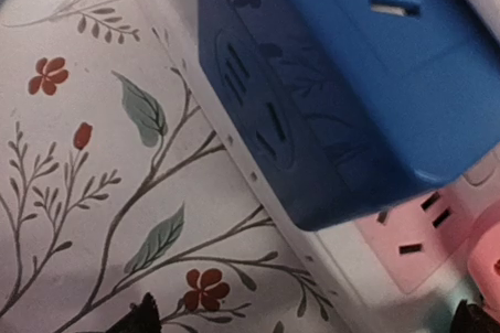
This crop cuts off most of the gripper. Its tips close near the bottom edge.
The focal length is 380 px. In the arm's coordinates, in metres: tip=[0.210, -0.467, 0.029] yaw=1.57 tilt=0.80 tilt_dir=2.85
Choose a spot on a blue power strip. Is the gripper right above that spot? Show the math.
Blue power strip: at (364, 86)
Where the gripper would land: (287, 316)
Offset right in the image ≈ -0.011 m (measured parallel to the ground, though from here the point appears right of the landing spot)
Offset up in the image ≈ 0.040 m
Image right, in the arm's axes = (cos(yaw), sin(yaw)) = (cos(1.57), sin(1.57)) = (0.001, 1.000)
Image up, in the arm's axes = (-sin(yaw), cos(yaw)) = (-1.000, 0.001)
Move = offset right * image right + offset up * image up = -0.011 * (0.001, 1.000) + 0.040 * (-1.000, 0.001) = (-0.040, -0.011) m
New position = tip + move = (0.210, -0.467) + (-0.040, -0.011) = (0.170, -0.478) m
Distance to move = sqrt((-0.040)^2 + (-0.011)^2) = 0.041 m
Lined up (within 0.02 m)? 0.041 >= 0.02, so no
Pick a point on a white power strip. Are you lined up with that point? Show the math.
White power strip: at (401, 326)
Where the gripper would land: (287, 316)
Offset right in the image ≈ 0.025 m
Offset up in the image ≈ 0.000 m
Image right, in the arm's axes = (cos(yaw), sin(yaw)) = (cos(1.57), sin(1.57)) = (0.001, 1.000)
Image up, in the arm's axes = (-sin(yaw), cos(yaw)) = (-1.000, 0.001)
Move = offset right * image right + offset up * image up = 0.025 * (0.001, 1.000) + 0.000 * (-1.000, 0.001) = (0.000, 0.025) m
New position = tip + move = (0.210, -0.467) + (0.000, 0.025) = (0.210, -0.442) m
Distance to move = sqrt(0.000^2 + 0.025^2) = 0.025 m
Lined up (within 0.02 m)? 0.025 >= 0.02, so no
